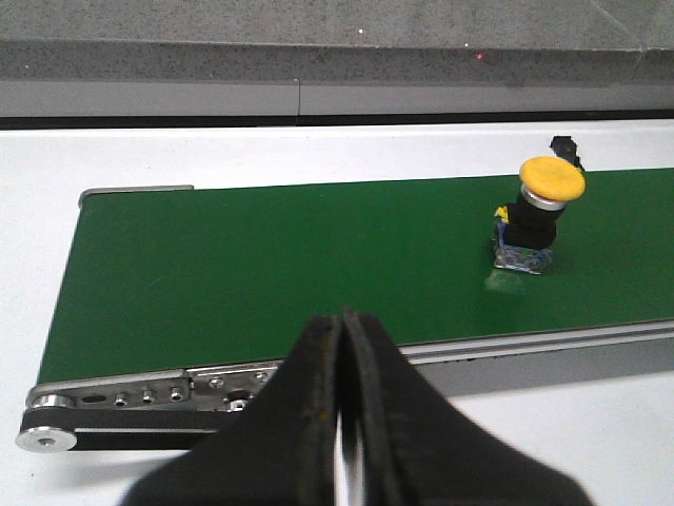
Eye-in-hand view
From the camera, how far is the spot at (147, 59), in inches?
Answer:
Roughly 19.5 in from the viewpoint.
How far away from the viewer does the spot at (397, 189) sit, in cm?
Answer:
The spot at (397, 189) sits about 40.7 cm away.
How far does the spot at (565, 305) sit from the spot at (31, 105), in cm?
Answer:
My estimate is 52.2 cm.
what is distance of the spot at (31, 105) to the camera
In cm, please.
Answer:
That's 52.4 cm.
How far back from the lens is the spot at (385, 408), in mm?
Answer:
About 76 mm from the camera.
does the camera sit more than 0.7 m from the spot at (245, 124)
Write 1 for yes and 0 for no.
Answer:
0
